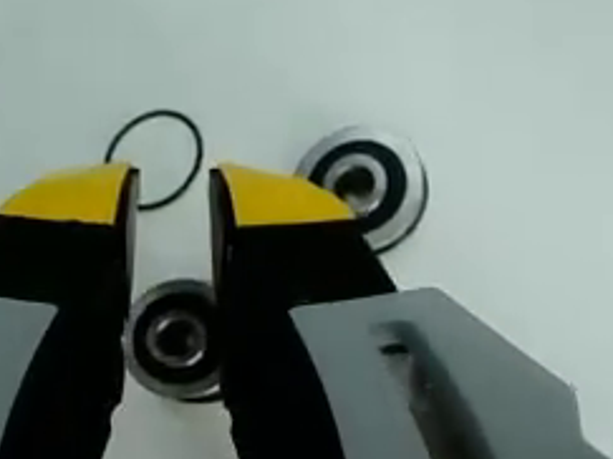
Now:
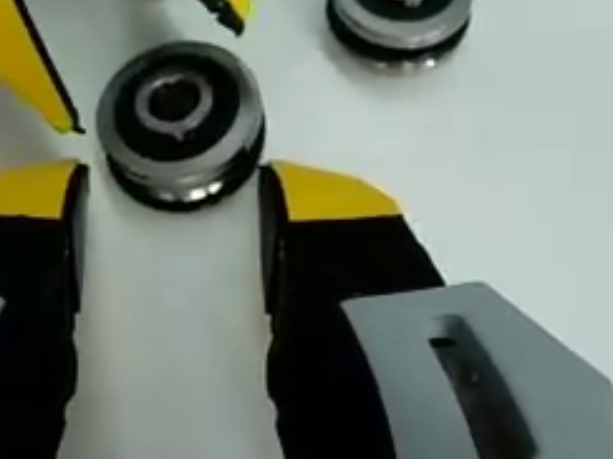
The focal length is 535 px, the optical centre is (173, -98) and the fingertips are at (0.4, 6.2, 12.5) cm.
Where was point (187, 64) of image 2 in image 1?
[185, 306]
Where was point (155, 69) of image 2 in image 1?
[160, 310]
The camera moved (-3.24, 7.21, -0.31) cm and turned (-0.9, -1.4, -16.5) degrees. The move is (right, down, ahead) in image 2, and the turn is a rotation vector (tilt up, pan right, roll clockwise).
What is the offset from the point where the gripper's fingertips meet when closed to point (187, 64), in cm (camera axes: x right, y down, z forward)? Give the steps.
Same point in image 1: (185, 306)
Lens distortion: too large to triangulate
Depth: about 13.2 cm
Right of the camera = (x - centre x) * depth / focal length = (187 - 173) * 13.2 / 535 = 0.3 cm
Down from the camera = (y - centre y) * depth / focal length = (64 - (-98)) * 13.2 / 535 = 4.0 cm
Offset = (right, down, depth) - fingertips = (0.3, 4.0, 13.2) - (0.4, 6.2, 12.5) = (-0.1, -2.2, 0.7) cm
Between the fingers? no
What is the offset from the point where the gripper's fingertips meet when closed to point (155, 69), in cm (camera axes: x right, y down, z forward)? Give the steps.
Same point in image 1: (160, 310)
Lens distortion: too large to triangulate
Depth: about 13.3 cm
Right of the camera: about -0.5 cm
Down from the camera: about 4.3 cm
Offset = (right, down, depth) - fingertips = (-0.5, 4.3, 13.3) - (0.4, 6.2, 12.5) = (-0.9, -1.9, 0.8) cm
Between the fingers? no
